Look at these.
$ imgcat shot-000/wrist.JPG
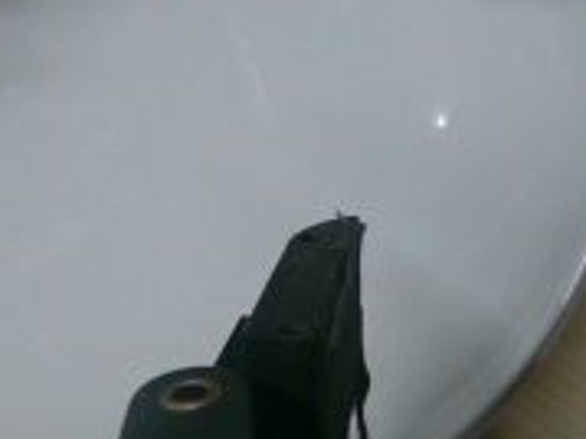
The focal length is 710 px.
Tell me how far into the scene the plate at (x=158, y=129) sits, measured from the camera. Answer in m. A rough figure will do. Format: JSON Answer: {"estimate_m": 0.20}
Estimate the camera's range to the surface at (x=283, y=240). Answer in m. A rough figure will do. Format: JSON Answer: {"estimate_m": 0.17}
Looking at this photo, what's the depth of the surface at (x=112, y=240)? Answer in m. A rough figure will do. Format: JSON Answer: {"estimate_m": 0.19}
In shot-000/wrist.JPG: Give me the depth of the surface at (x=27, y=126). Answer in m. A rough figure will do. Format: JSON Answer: {"estimate_m": 0.22}
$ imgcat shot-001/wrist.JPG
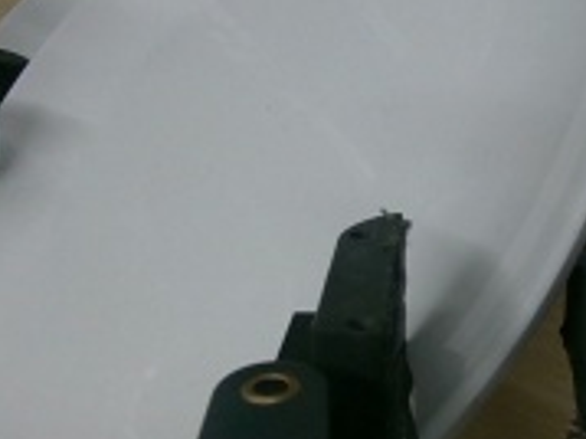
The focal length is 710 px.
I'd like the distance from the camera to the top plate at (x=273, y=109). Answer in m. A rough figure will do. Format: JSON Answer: {"estimate_m": 0.18}
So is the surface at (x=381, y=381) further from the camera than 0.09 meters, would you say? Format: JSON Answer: {"estimate": false}
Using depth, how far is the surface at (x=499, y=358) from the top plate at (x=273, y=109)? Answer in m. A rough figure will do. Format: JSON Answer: {"estimate_m": 0.11}
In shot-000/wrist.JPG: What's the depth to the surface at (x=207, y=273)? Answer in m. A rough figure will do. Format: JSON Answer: {"estimate_m": 0.17}
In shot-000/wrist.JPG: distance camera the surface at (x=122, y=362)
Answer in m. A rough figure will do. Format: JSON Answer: {"estimate_m": 0.17}
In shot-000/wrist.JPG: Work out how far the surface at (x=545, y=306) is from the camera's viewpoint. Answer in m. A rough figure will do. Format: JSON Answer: {"estimate_m": 0.10}
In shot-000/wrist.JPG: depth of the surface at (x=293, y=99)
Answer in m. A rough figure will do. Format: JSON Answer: {"estimate_m": 0.19}
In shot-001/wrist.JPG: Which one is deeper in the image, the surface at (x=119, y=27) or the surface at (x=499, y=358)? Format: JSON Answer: {"estimate": "surface at (x=119, y=27)"}
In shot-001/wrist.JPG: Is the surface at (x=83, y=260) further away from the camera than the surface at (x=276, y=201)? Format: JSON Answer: {"estimate": true}
